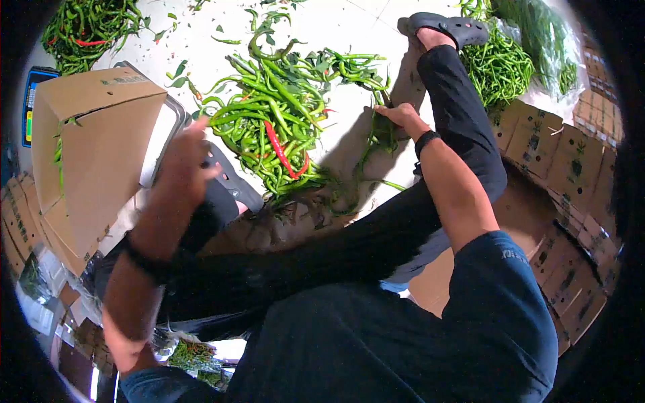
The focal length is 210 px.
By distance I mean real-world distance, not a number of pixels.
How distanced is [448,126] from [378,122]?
22.7cm

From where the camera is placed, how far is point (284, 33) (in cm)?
42.7

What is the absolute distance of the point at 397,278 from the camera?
0.370 meters

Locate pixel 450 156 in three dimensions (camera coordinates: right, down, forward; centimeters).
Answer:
(22.7, -5.6, 28.9)

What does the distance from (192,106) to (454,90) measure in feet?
2.251

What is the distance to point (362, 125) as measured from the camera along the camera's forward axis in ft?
1.855

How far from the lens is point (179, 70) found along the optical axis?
42.6cm

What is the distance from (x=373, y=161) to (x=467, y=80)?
37.8 centimetres

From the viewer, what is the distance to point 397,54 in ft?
1.524

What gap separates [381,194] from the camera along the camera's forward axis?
68.5 cm

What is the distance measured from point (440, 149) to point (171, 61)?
28.24 inches

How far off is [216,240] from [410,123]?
53.4cm

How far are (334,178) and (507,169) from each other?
26.29 inches

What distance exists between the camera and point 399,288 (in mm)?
402

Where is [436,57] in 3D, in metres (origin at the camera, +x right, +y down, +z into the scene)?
(0.318, -0.346, 0.387)

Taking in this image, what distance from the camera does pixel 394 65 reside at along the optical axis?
0.482 m

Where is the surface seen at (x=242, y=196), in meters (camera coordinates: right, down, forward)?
(-0.203, 0.019, 0.554)

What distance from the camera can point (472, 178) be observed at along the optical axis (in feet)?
0.821
